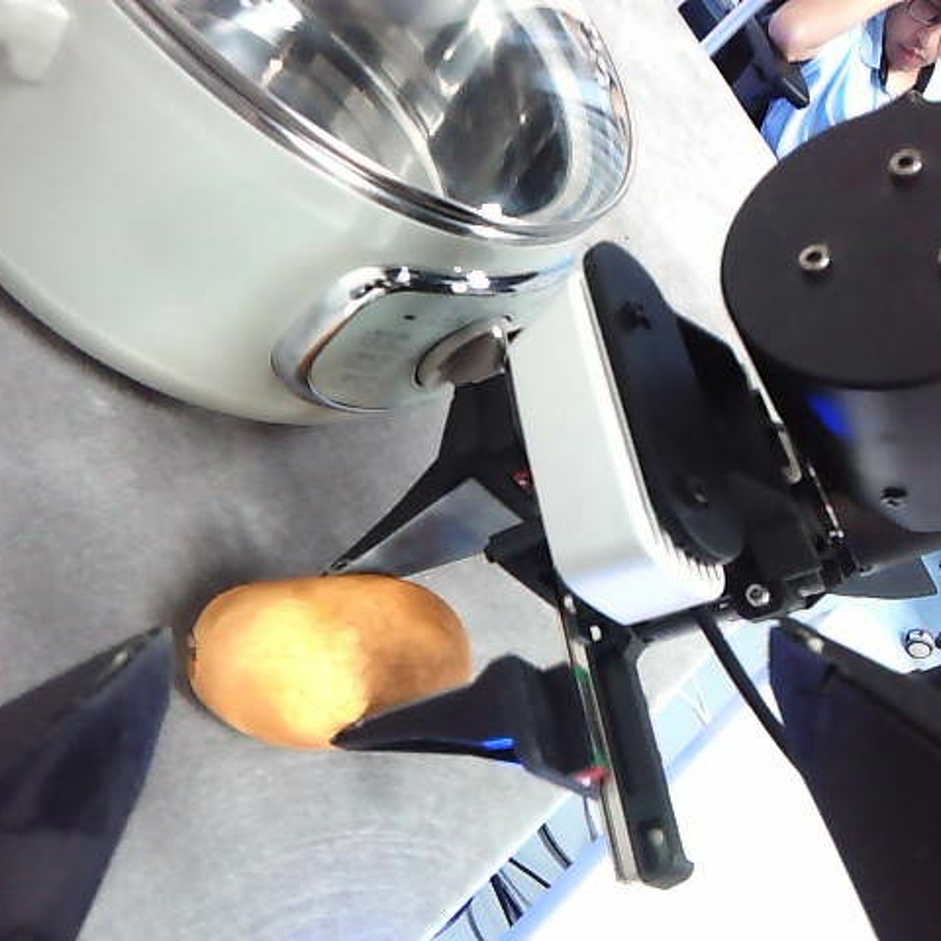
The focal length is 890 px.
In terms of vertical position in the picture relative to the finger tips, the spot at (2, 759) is further down.
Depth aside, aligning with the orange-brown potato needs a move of 2.0 inches left and 2.7 inches down.
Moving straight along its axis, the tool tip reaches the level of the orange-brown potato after 4.1 inches.
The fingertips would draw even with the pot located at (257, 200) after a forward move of 5.5 inches.
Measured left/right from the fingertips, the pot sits 2.3 inches left.
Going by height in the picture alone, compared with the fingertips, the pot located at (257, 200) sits higher.
